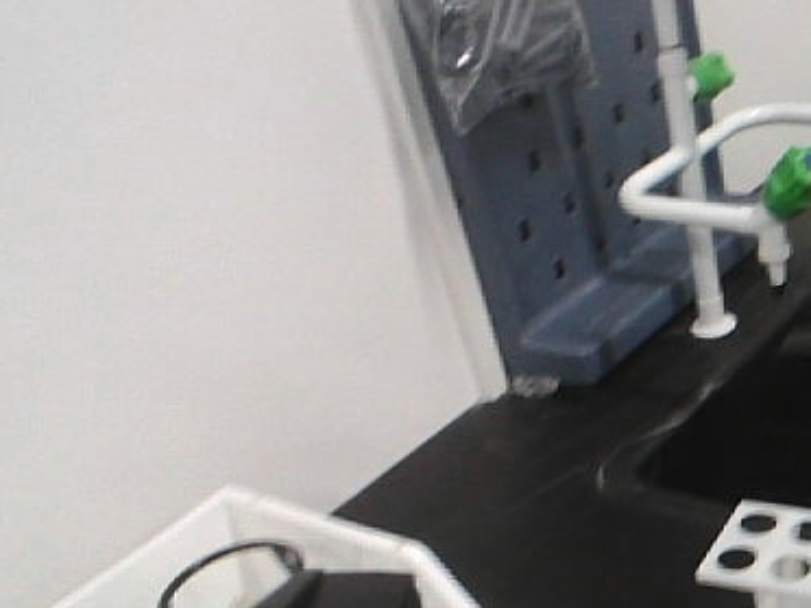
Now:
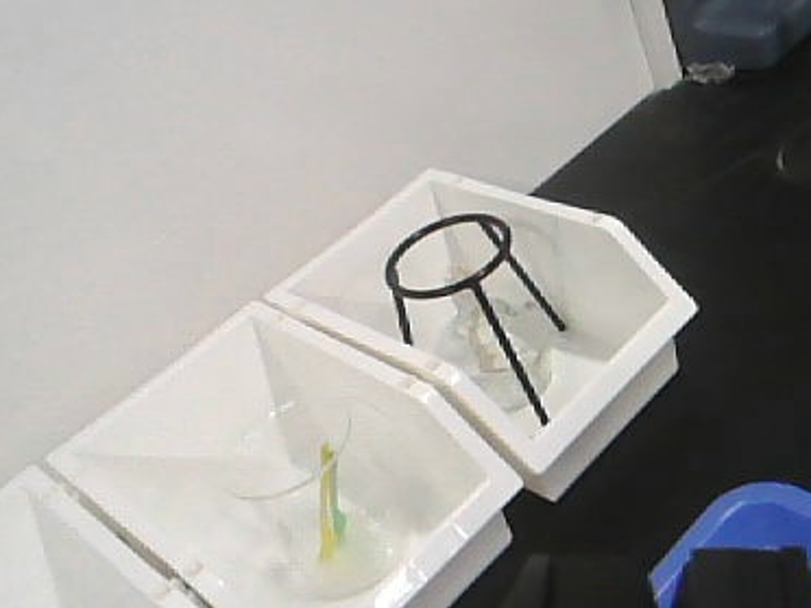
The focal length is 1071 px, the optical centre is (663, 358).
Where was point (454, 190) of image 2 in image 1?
[248, 512]
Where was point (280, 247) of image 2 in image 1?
[45, 572]
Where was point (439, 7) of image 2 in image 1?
[255, 323]
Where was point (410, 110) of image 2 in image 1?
[214, 423]
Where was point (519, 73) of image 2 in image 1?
[337, 385]
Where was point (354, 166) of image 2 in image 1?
[143, 483]
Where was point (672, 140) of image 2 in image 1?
[493, 453]
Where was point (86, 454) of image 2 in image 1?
out of view
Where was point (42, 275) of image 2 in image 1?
out of view
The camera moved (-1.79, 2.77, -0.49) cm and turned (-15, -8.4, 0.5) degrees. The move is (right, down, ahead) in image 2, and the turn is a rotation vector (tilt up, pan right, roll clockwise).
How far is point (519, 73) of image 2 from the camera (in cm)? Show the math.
Match in image 1: (337, 385)
Lens distortion: small
Without the rotation = (337, 385) rotated by (15, 8.4, -0.5) degrees = (496, 105)
Shift in y = 105 - 73 = 32 px
Pixels from centre = 105 - 358 = -253 px
Depth = (focal length × move down - pixels from centre × move ahead) / shift = (1071 × 2.77 - (-253) × (-0.49)) / 32 = (2966.67 - 123.97) / 32 = 2842.7 / 32 = 88.8 cm
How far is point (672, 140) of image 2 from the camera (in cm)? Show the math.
Match in image 1: (493, 453)
Lens distortion: small
Without the rotation = (493, 453) rotated by (15, 8.4, -0.5) degrees = (651, 171)
Shift in y = 171 - 140 = 31 px
Pixels from centre = 171 - 358 = -187 px
Depth = (focal length × move down - pixels from centre × move ahead) / shift = (1071 × 2.77 - (-187) × (-0.49)) / 31 = (2966.67 - 91.63) / 31 = 2875.04 / 31 = 92.7 cm
